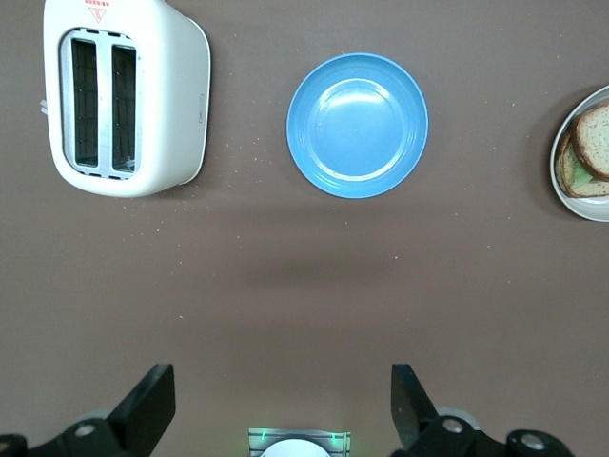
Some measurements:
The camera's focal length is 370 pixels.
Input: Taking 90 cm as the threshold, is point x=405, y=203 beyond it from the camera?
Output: No
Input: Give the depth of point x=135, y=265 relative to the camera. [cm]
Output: About 61.5 cm from the camera.
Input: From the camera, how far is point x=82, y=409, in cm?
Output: Depth: 70.5 cm.
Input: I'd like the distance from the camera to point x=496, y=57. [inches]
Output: I'd say 20.0 in.
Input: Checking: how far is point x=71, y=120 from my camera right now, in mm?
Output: Close to 397 mm.
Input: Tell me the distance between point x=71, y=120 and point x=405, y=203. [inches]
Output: Just about 17.7 in.
